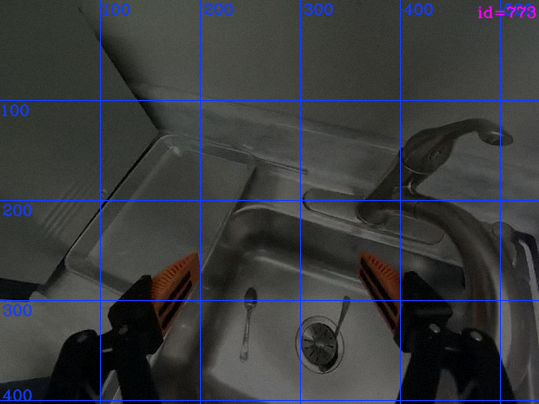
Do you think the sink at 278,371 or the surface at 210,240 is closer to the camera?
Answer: surface at 210,240
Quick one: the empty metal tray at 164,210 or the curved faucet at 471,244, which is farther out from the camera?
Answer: empty metal tray
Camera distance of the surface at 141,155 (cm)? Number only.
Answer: 42.1
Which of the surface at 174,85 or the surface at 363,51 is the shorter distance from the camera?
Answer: surface at 363,51
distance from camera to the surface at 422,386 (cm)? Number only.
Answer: 7.9
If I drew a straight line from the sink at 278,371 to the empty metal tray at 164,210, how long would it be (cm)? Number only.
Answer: 42.5
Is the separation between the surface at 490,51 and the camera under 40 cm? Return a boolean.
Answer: True
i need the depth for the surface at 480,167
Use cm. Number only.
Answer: 32.1
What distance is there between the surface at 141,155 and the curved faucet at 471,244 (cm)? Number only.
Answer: 53.4
